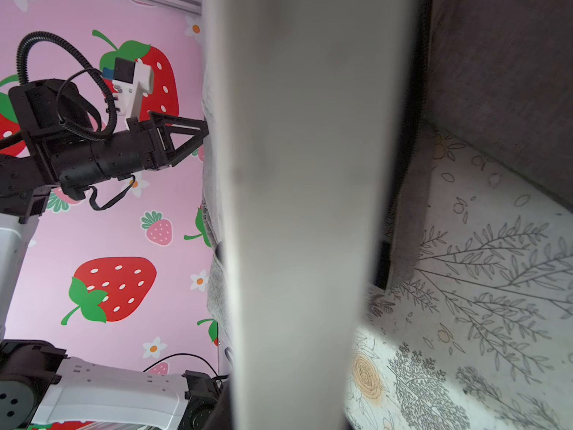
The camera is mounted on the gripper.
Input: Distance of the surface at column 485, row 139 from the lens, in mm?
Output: The surface at column 485, row 139 sits about 124 millimeters away.
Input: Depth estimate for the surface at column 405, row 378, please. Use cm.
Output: About 20.3 centimeters.
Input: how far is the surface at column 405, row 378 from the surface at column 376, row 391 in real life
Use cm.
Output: Approximately 15.0 centimeters.
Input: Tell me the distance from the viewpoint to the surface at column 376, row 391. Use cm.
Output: Depth: 8.5 centimeters.
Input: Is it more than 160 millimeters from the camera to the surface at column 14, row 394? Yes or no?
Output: Yes
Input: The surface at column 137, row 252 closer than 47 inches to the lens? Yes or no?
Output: Yes
